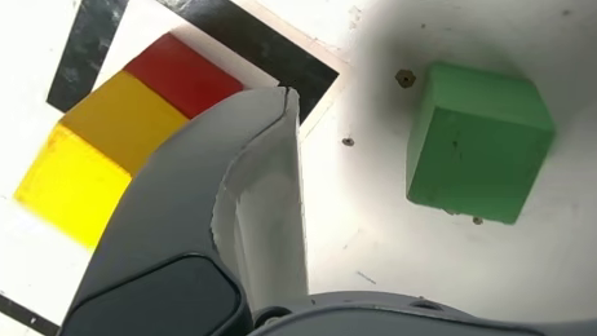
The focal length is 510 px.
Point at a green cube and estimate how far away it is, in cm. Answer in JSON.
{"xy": [483, 127], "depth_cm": 16.2}
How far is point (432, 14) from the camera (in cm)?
18.7
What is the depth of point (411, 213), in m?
0.23
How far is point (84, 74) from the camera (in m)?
0.23
